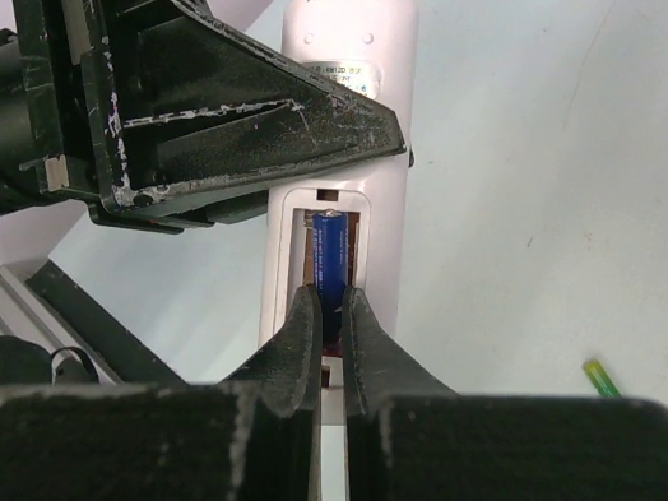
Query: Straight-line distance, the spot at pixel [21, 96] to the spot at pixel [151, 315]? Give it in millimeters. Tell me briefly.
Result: Roughly 337mm in a straight line.
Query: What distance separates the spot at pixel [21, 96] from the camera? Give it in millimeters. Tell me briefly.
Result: Estimated at 163mm.
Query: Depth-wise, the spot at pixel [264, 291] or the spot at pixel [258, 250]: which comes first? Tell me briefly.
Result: The spot at pixel [264, 291] is closer to the camera.
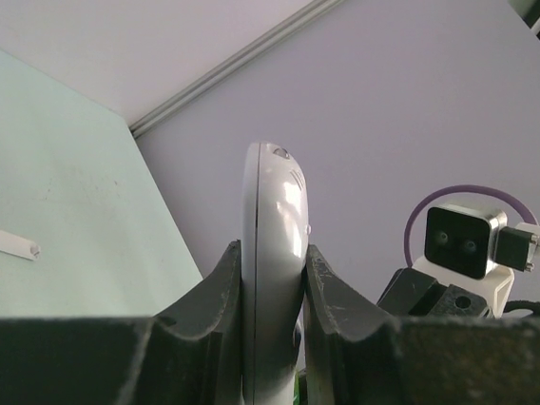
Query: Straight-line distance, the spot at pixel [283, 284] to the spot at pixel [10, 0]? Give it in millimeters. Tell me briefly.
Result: Roughly 688mm in a straight line.
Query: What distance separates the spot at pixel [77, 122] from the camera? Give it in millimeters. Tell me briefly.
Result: Estimated at 741mm.
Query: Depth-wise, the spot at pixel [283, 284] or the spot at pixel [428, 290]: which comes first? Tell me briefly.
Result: The spot at pixel [283, 284] is closer to the camera.
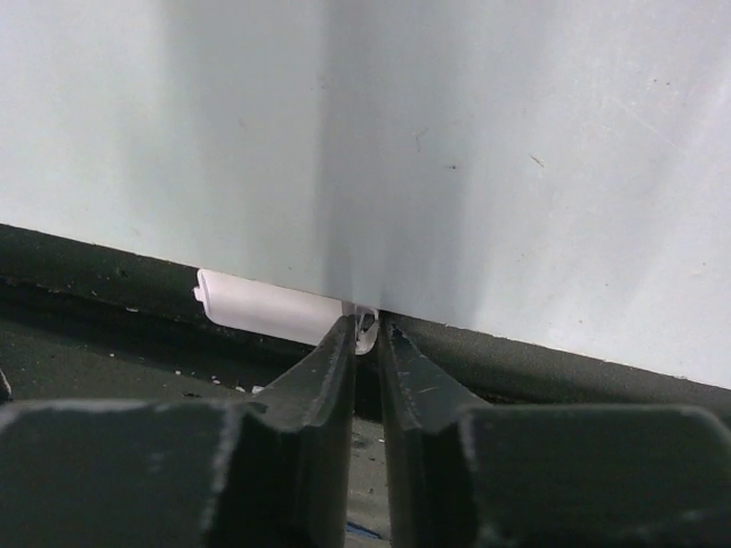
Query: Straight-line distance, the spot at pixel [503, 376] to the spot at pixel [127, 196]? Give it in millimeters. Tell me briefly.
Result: Roughly 125mm in a straight line.
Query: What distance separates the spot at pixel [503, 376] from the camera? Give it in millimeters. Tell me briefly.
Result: Estimated at 146mm.
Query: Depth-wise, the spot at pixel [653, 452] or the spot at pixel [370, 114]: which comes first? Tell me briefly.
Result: The spot at pixel [653, 452] is closer to the camera.
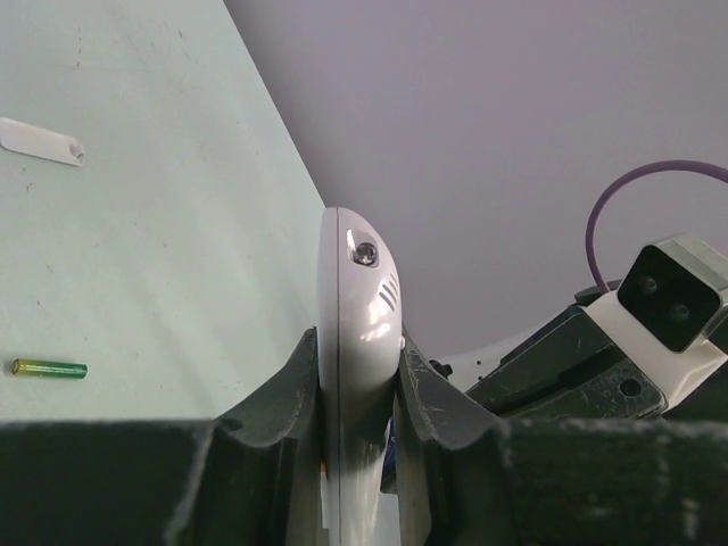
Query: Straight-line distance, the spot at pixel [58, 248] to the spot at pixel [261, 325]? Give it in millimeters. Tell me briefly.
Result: Roughly 224mm in a straight line.
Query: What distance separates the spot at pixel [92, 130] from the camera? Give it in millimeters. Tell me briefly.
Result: Estimated at 401mm.
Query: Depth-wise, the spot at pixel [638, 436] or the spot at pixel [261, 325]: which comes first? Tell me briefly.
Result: The spot at pixel [638, 436] is closer to the camera.
